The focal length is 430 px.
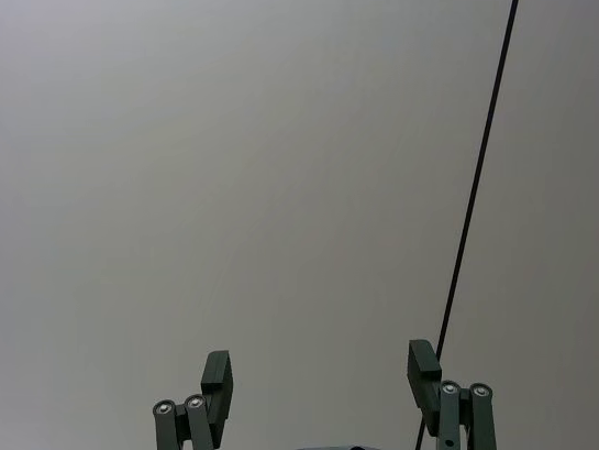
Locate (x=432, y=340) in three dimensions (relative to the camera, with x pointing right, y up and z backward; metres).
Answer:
(0.110, -0.095, -0.353)

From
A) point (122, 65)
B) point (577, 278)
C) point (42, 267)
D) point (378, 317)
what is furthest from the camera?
point (42, 267)

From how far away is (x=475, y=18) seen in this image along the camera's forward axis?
0.316 meters

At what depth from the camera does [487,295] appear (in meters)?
0.335

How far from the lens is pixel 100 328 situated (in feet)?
1.529

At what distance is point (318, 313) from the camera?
1.257ft

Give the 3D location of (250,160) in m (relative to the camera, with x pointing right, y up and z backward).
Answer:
(-0.044, 0.058, -0.388)

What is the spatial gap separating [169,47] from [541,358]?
412mm

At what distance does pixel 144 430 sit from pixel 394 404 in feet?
0.900

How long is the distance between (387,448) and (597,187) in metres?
0.272

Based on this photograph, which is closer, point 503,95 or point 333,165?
point 503,95

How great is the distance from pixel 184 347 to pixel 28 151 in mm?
269

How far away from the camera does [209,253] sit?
41.2cm

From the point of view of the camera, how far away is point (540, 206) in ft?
1.035

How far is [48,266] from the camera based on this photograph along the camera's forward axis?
479mm

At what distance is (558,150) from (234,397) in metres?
0.355

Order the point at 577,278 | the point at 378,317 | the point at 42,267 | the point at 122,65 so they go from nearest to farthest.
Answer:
the point at 577,278 → the point at 378,317 → the point at 122,65 → the point at 42,267

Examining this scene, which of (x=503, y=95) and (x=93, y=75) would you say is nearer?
(x=503, y=95)

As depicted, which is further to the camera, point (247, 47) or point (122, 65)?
point (122, 65)

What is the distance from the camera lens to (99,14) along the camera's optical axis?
0.421m

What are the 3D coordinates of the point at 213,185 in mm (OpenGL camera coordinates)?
(-79, 36, -402)

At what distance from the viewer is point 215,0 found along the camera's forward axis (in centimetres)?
38.1

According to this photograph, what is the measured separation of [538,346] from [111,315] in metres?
0.405
